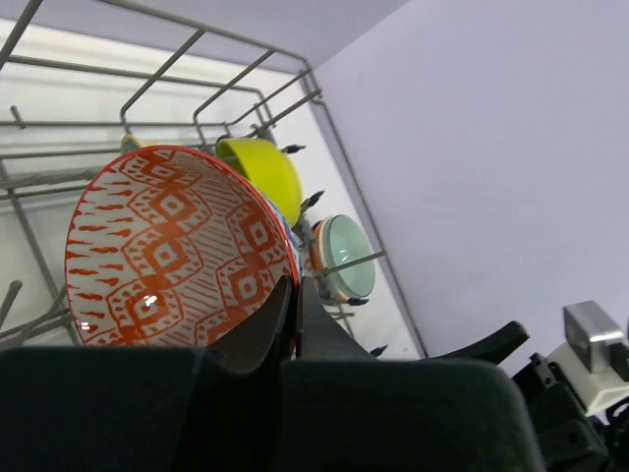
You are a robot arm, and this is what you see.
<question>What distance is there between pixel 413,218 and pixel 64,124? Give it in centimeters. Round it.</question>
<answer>About 58 centimeters</answer>
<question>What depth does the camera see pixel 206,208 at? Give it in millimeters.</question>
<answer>About 182 millimeters</answer>
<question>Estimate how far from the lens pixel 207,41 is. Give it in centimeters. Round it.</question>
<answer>About 51 centimeters</answer>
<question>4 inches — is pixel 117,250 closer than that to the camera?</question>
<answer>No</answer>
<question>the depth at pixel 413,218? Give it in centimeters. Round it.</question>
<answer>About 74 centimeters</answer>
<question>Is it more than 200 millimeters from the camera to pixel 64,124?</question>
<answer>Yes</answer>
